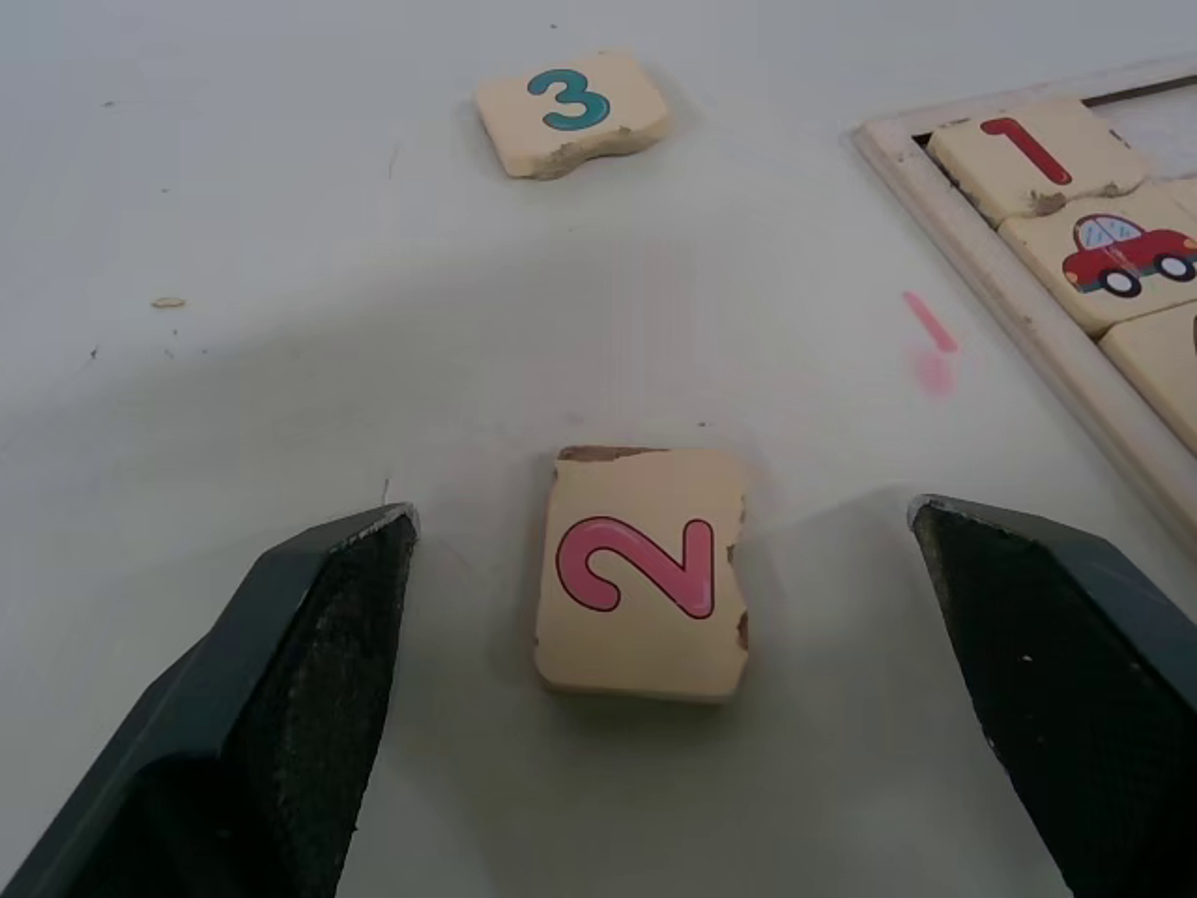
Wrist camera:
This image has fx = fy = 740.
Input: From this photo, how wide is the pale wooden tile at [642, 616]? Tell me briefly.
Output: The pale wooden tile at [642, 616] is approximately 26 mm in width.
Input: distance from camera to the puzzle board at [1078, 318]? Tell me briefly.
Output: The distance between the lens and the puzzle board at [1078, 318] is 125 mm.
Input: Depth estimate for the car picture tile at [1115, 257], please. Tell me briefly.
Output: Looking through the camera, the car picture tile at [1115, 257] is about 130 mm away.
